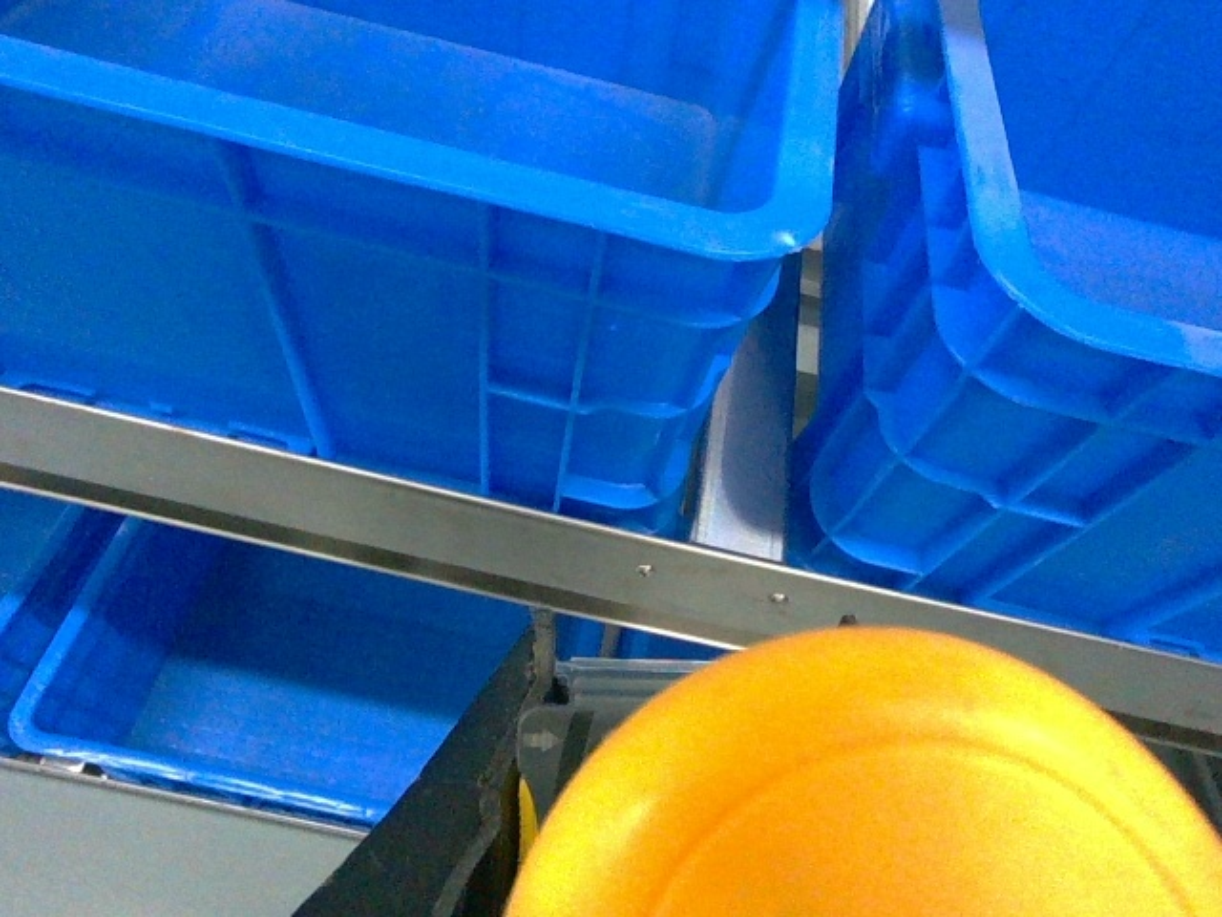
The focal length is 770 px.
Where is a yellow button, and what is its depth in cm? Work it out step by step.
Location: (862, 784)
Edge pixels: (577, 771), (1167, 771)
Apparent size = 1167 - 577 = 590 px
Physical size ~ 4.8 cm
Distance = focal length * physical size / apparent size = 770 * 4.8 / 590 = 6.3 cm
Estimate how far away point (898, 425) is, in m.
0.248
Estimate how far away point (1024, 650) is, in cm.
30.6
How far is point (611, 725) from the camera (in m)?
0.077
